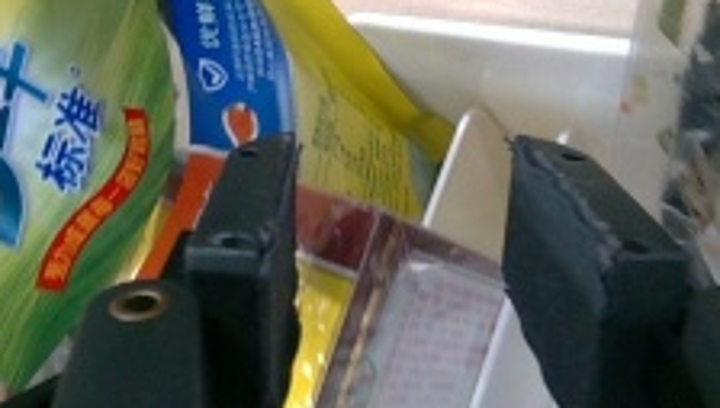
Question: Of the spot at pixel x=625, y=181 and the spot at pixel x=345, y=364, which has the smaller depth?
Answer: spot at pixel x=345, y=364

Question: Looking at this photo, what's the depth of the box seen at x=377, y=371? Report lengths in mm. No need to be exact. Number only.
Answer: 123

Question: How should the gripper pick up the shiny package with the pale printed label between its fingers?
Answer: Grip it gently by its edges so the wrapping doesn't crumple or tear.

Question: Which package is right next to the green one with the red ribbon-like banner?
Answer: the yellow and blue package

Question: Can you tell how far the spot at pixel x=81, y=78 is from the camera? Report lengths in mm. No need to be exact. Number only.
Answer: 109

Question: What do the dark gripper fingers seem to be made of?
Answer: black plastic or rubber

